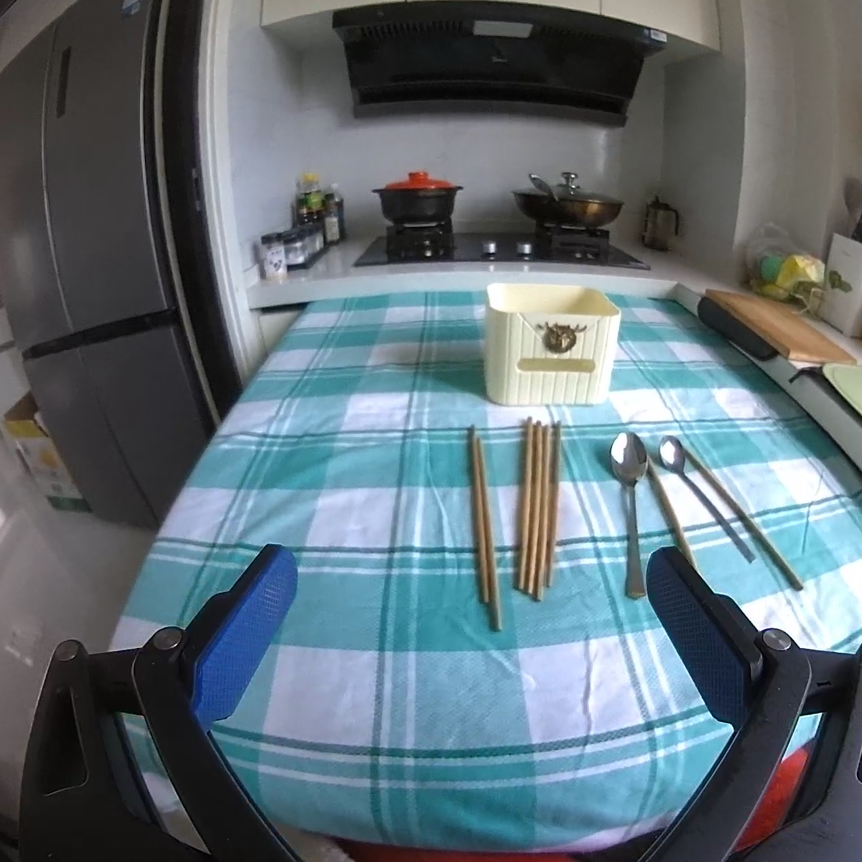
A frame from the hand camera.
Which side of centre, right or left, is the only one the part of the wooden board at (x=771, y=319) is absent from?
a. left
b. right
a
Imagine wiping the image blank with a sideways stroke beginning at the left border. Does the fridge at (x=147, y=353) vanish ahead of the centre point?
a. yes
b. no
a
